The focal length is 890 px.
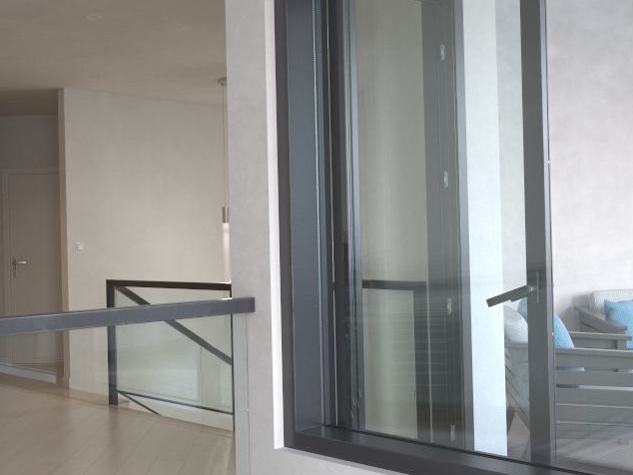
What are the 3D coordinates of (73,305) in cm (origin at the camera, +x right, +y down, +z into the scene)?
(-219, 62, 787)

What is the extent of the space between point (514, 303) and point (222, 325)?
96 centimetres

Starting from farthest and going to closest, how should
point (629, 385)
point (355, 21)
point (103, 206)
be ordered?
point (103, 206) > point (355, 21) > point (629, 385)

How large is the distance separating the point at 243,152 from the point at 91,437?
1.07 metres

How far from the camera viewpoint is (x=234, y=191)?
10.0ft

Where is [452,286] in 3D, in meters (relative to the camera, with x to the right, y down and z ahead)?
(0.40, 0.15, 2.63)

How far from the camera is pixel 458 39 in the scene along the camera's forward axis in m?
2.60

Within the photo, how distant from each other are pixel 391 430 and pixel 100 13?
359cm

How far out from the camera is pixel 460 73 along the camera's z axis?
2.60 metres

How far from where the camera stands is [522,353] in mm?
2475

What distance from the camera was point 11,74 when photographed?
7152 millimetres

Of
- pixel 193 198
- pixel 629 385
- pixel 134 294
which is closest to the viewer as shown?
pixel 629 385

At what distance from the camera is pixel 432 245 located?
268cm

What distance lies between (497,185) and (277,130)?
80cm

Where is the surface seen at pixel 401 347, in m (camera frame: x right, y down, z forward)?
(0.26, 0.34, 2.77)

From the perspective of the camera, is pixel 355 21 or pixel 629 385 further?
pixel 355 21

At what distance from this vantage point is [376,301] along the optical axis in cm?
283

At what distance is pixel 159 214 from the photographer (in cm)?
857

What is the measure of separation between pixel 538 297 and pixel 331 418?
2.91 feet

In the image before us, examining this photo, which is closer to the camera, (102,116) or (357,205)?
(357,205)

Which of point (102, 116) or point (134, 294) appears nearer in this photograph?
point (134, 294)

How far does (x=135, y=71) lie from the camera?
23.6 ft

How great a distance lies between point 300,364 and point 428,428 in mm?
486
